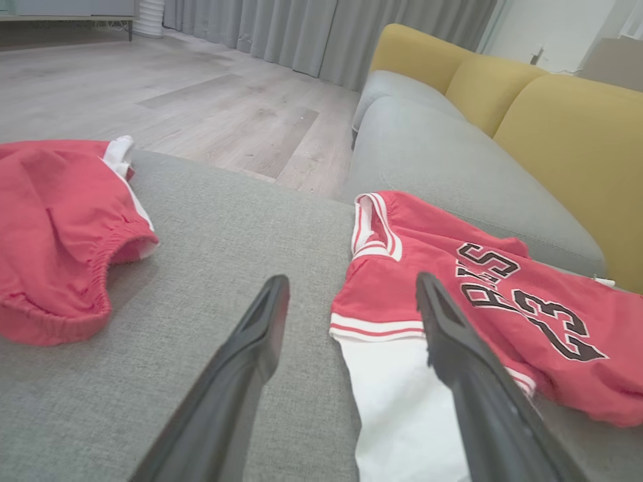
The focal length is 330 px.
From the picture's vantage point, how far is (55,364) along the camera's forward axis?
180mm

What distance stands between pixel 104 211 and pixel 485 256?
35.5 cm

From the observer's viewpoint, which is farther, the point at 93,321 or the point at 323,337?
the point at 323,337

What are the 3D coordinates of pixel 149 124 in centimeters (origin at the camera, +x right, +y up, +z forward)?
(-69.5, 47.2, 139.8)

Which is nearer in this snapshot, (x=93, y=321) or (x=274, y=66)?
(x=93, y=321)

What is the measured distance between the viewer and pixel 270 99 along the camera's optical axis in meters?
2.27

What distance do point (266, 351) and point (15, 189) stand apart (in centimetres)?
24.3

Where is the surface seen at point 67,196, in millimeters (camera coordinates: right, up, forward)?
(-186, 32, 252)

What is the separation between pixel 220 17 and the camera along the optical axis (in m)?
3.38

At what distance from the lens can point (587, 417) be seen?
0.22m

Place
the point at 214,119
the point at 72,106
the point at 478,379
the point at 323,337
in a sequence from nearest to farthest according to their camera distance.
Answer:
the point at 478,379
the point at 323,337
the point at 72,106
the point at 214,119

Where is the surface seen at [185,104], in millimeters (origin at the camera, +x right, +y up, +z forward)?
(-677, 685, 1722)

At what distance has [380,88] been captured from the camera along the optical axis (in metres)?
1.79

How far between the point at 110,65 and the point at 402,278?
229.2 centimetres

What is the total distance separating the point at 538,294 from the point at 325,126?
193.4 cm

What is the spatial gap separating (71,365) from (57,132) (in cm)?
131.1

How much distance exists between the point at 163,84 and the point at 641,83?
7.383 feet

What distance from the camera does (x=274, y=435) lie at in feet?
0.57

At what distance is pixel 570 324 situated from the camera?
28.2 centimetres

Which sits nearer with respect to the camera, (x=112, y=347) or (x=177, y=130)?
(x=112, y=347)

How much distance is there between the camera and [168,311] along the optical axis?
222 mm

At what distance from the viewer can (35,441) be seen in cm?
15.1

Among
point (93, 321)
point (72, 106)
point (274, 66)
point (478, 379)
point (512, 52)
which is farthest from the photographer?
point (274, 66)
